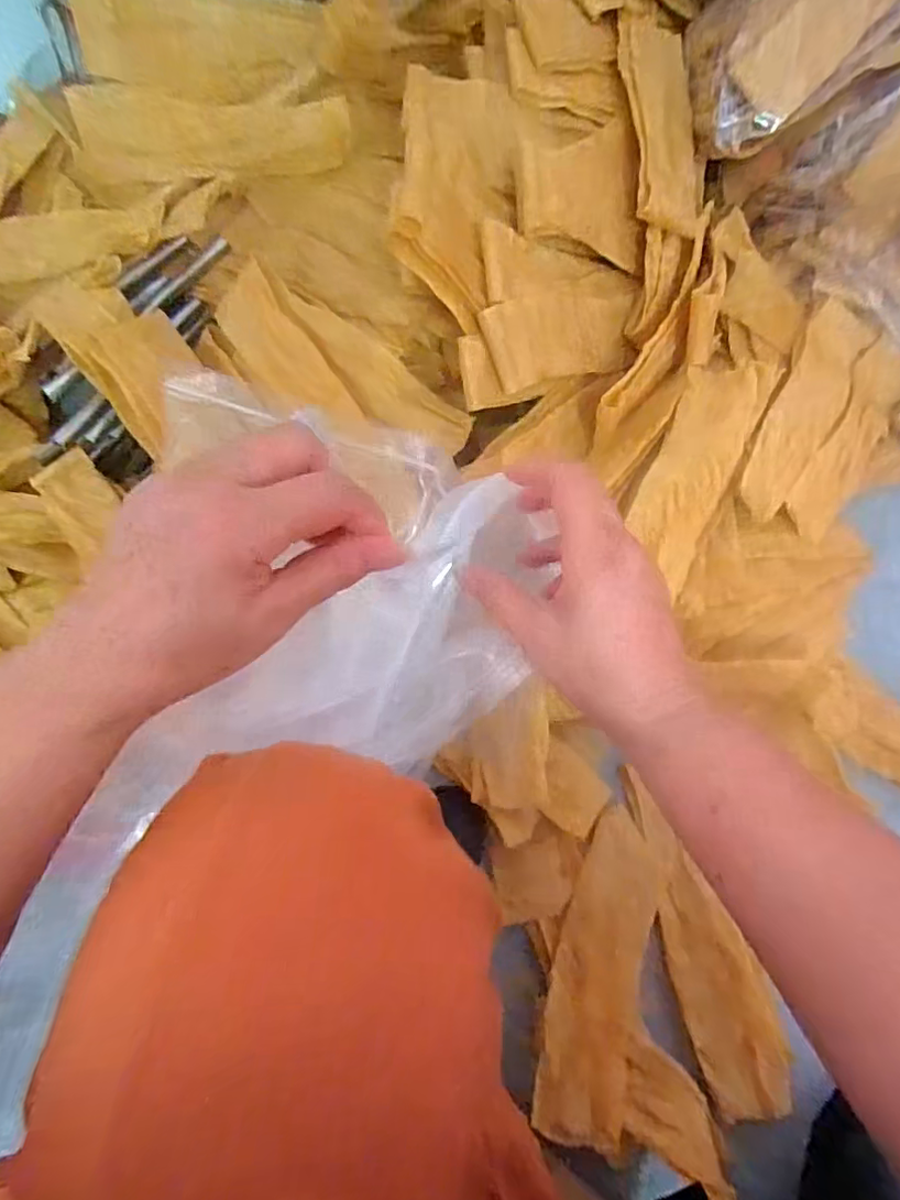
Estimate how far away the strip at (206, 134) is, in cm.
69.3
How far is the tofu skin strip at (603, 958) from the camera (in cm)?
57.2
